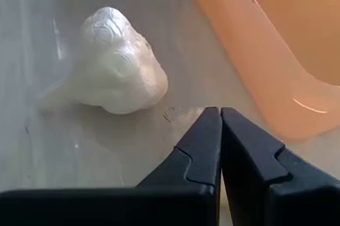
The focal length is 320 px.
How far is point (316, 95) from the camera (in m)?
0.146
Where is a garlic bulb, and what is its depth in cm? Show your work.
Position in the image: (110, 71)
Edges: (74, 57), (156, 104)
Apparent size = √((156 − 74)² + (104 − 57)²) = 95 px
Real size ≈ 5.1 cm
Distance from the camera = focal length × real size ÷ apparent size = 320 × 5.1 ÷ 95 = 17.2 cm
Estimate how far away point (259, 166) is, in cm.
6.6
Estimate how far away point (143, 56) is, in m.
0.173
